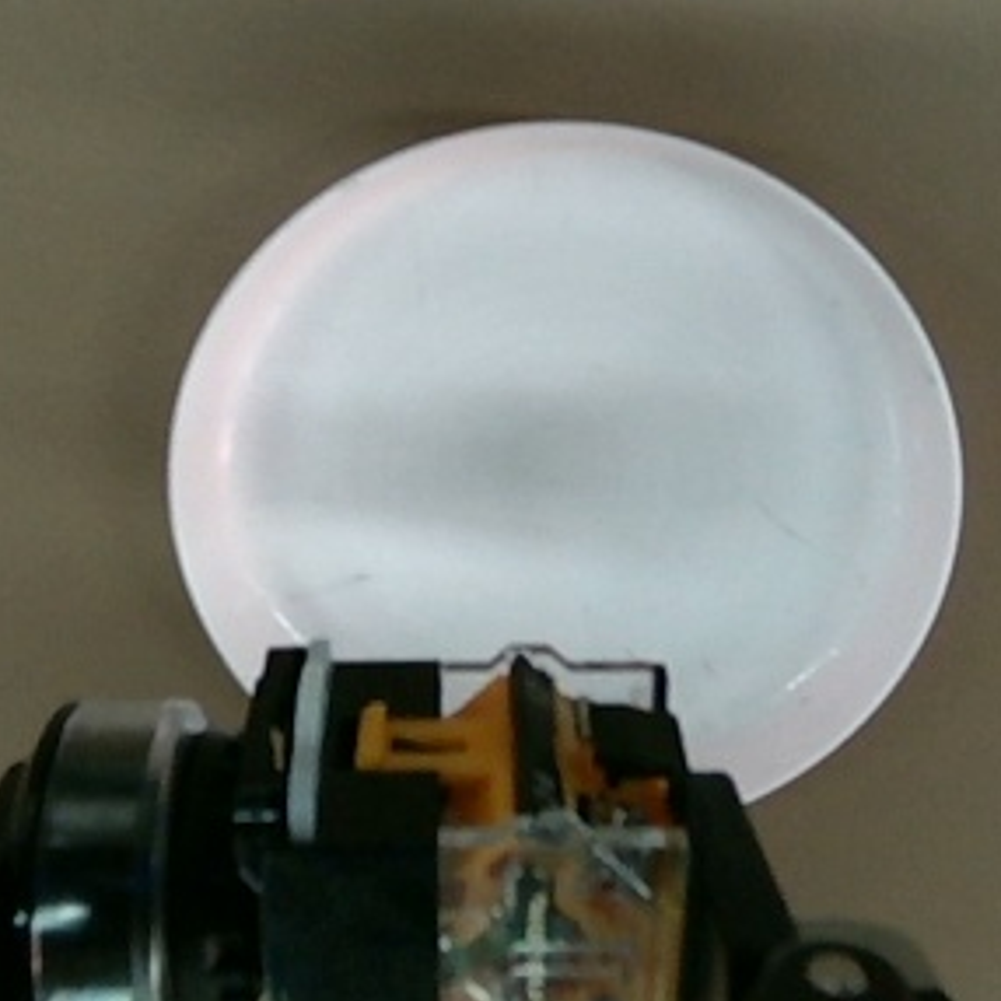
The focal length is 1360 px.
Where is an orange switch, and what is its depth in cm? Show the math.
Location: (446, 876)
Endpoints: (439, 910), (683, 834)
Apparent size = sqrt((683 - 439)**2 + (910 - 834)**2) = 256 px
Real size ~ 2.4 cm
Depth = focal length * real size / apparent size = 1360 * 2.4 / 256 = 12.8 cm
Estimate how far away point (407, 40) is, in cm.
30.4
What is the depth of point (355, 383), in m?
0.328
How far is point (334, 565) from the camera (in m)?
0.344
